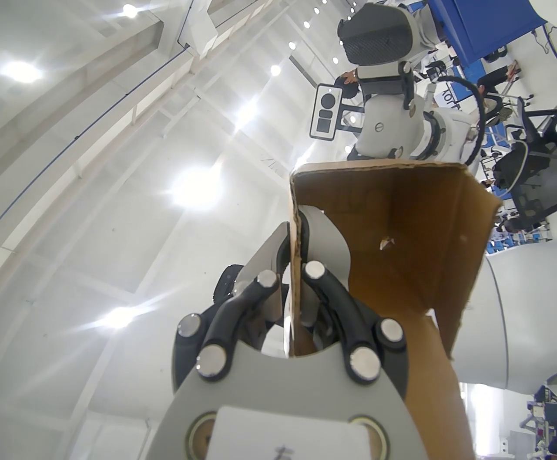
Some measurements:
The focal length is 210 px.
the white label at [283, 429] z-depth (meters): 0.04
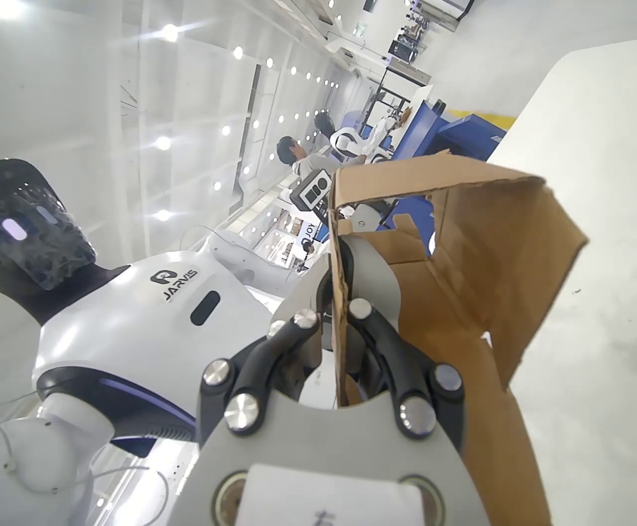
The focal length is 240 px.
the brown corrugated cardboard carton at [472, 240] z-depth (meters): 0.15
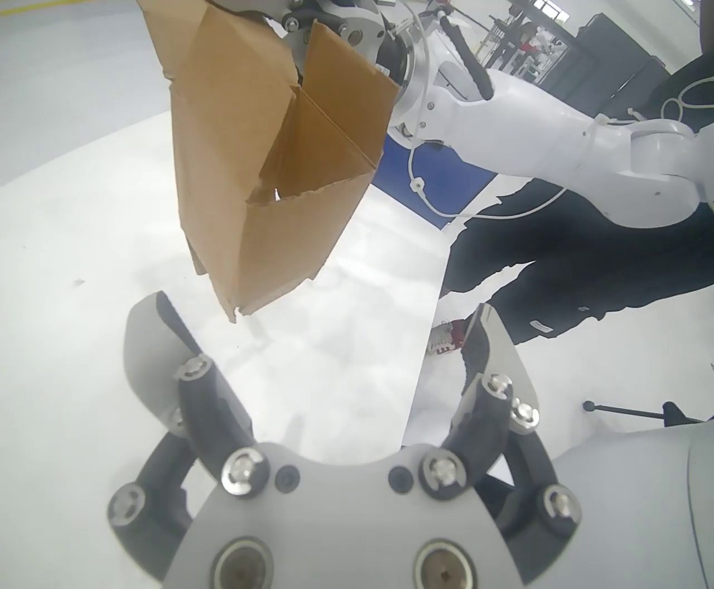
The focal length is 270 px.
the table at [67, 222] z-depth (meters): 0.30
